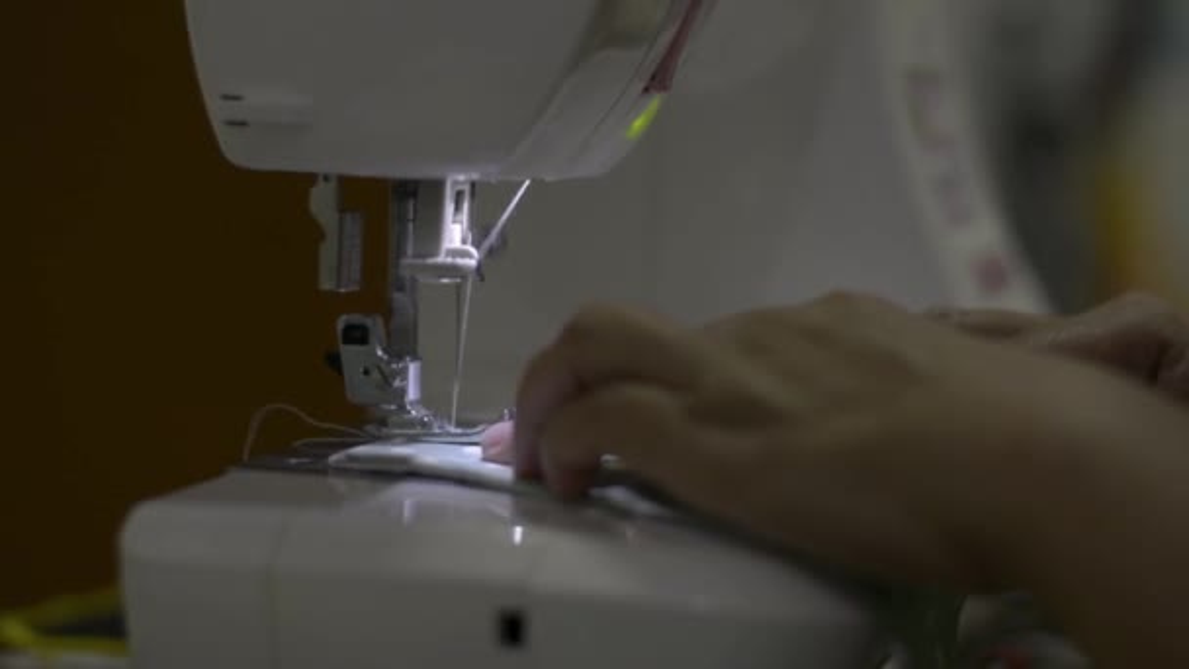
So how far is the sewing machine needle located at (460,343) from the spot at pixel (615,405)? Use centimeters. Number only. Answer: 10.8
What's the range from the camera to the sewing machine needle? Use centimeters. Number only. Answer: 37.5
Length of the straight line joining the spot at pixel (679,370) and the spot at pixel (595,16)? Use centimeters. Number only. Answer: 7.6
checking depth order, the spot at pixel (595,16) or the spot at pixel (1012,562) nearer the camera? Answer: spot at pixel (1012,562)
